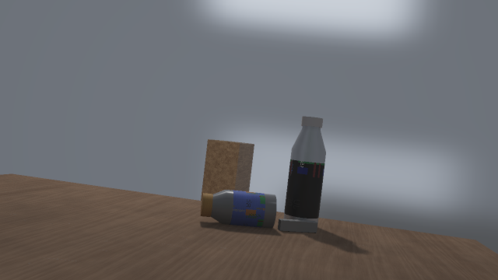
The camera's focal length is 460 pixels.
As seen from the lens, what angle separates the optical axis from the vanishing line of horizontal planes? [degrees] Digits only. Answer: 0
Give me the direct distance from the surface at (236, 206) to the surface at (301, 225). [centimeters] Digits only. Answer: 9.3
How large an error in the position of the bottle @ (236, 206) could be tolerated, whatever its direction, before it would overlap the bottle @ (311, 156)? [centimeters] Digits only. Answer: 2.8
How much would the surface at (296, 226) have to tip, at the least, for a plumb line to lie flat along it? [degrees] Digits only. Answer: 0
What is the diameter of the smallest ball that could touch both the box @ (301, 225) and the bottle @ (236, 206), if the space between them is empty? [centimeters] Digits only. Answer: 0.7
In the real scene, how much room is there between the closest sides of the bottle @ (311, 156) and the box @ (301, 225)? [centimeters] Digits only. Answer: 1.4
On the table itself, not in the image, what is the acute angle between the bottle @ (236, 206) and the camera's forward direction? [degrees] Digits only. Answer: 82
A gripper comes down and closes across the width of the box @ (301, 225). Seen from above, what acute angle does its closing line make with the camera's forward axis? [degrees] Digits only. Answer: 16
